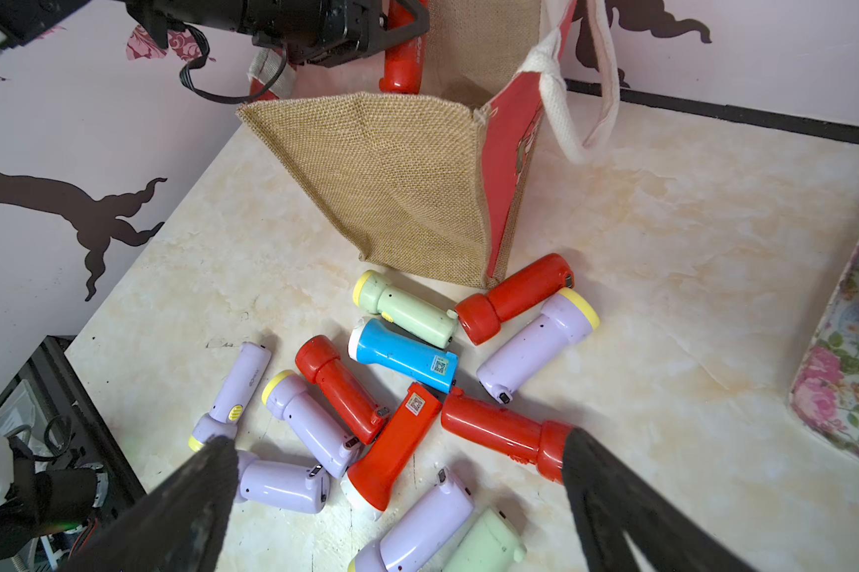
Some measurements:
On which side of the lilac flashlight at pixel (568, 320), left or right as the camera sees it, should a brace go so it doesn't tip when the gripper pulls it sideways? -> left
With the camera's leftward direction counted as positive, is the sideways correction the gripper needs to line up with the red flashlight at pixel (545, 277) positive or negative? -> negative
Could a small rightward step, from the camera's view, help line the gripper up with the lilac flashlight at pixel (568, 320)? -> yes
